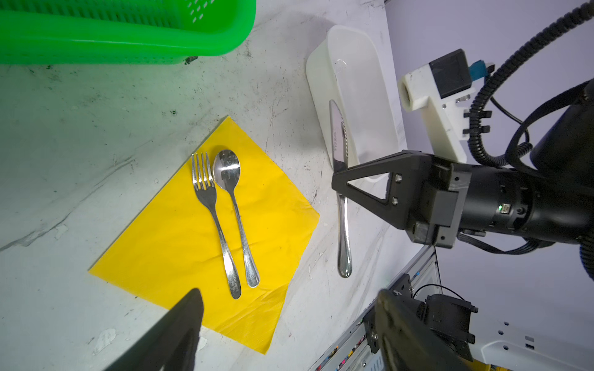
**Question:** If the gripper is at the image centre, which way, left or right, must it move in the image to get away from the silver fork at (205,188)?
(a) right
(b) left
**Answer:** a

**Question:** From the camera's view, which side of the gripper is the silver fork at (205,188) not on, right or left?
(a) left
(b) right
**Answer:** b

